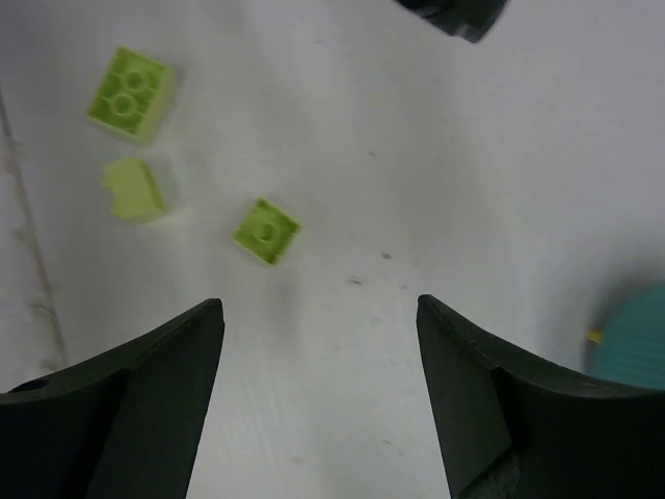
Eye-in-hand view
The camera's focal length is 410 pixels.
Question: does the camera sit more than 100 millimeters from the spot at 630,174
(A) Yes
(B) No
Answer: A

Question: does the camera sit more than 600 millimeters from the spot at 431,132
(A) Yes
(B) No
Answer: B

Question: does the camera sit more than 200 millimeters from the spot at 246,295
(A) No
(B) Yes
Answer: B

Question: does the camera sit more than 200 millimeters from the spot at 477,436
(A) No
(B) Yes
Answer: A

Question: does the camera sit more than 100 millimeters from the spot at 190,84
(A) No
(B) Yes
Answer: B

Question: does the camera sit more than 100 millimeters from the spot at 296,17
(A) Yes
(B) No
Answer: A

